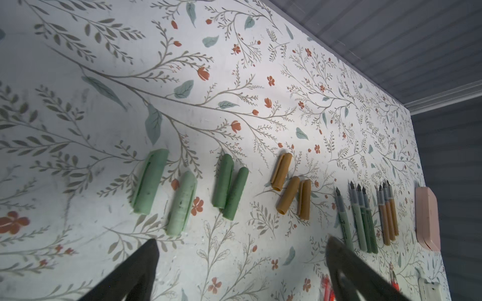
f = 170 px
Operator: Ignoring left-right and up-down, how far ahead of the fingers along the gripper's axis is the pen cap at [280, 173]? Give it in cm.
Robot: 13.6 cm
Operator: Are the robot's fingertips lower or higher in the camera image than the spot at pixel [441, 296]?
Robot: higher
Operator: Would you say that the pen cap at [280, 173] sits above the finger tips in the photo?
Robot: yes
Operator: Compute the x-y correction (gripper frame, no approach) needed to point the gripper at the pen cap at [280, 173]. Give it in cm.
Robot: right 5.6 cm, then down 4.7 cm
